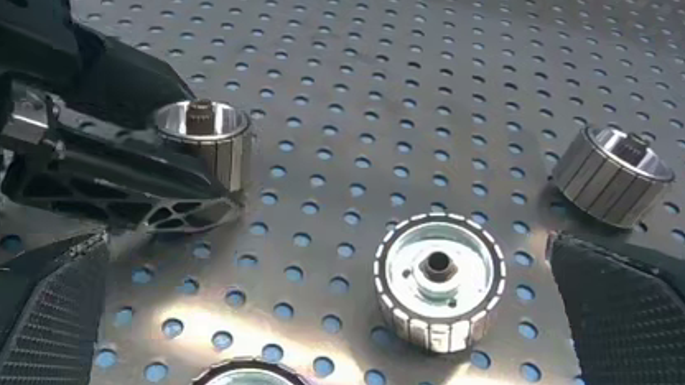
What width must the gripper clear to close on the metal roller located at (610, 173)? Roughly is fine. about 36 mm
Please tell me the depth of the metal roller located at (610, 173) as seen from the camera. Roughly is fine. about 233 mm
